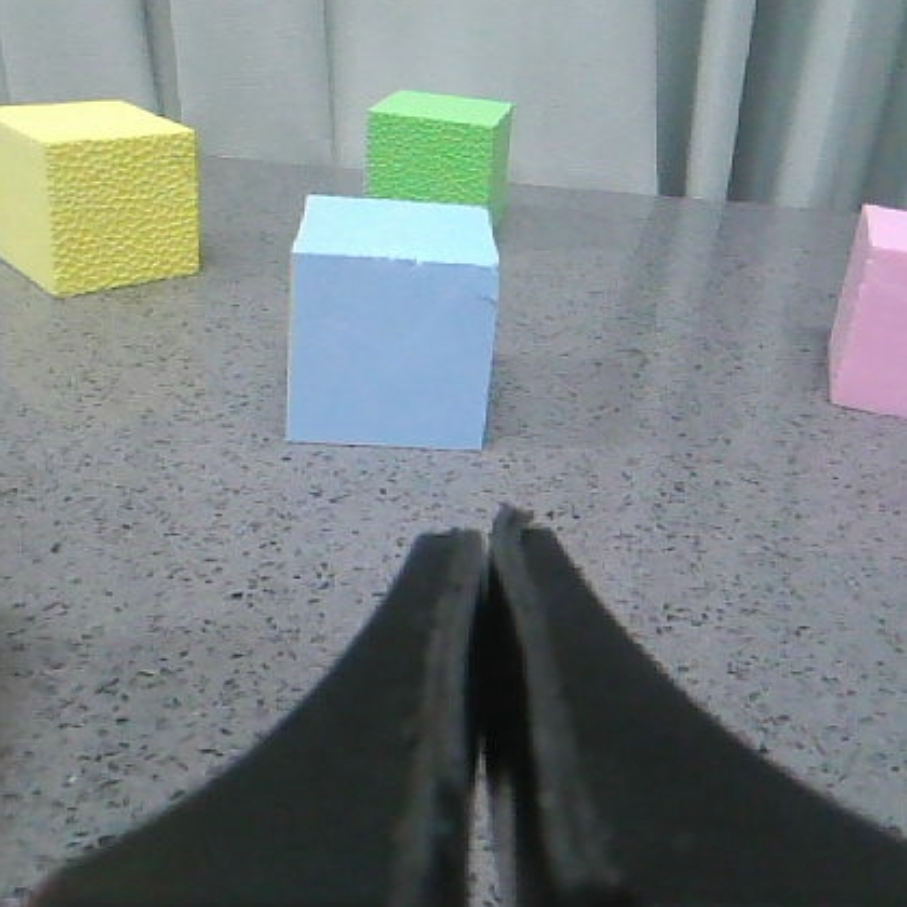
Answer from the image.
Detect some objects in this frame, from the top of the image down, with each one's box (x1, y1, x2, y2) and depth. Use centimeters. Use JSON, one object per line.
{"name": "green block", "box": [365, 91, 514, 222], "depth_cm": 49.0}
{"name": "light blue block", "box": [287, 197, 499, 449], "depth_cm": 30.1}

